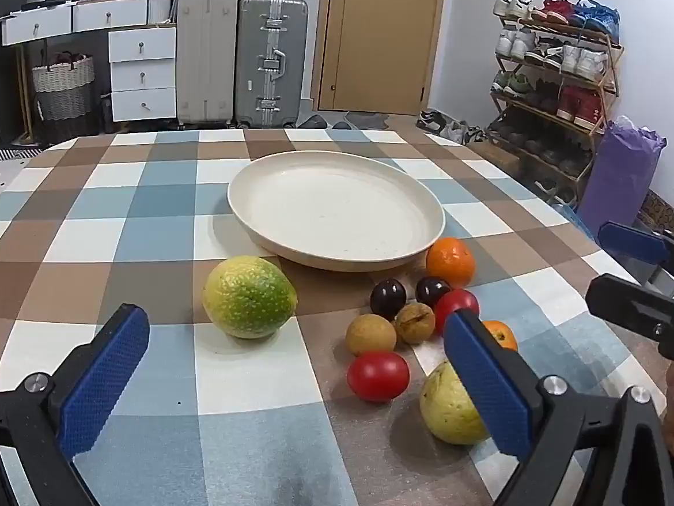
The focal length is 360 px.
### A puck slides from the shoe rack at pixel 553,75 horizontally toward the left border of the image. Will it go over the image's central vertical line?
Yes

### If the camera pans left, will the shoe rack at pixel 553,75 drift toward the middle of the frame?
No

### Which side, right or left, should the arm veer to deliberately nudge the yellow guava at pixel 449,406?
Right

